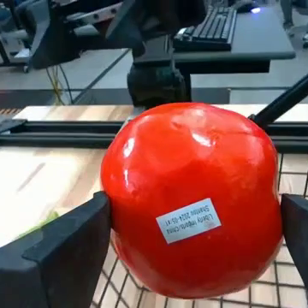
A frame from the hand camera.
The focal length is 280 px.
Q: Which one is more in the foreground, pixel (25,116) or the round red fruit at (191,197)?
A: The round red fruit at (191,197)
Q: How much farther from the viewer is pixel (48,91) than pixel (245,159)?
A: 314.1 centimetres
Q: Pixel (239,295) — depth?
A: 27.8 centimetres
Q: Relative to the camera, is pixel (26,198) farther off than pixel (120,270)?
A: Yes
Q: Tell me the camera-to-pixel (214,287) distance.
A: 9.4 centimetres
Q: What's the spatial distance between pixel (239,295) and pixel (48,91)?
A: 333.5 centimetres
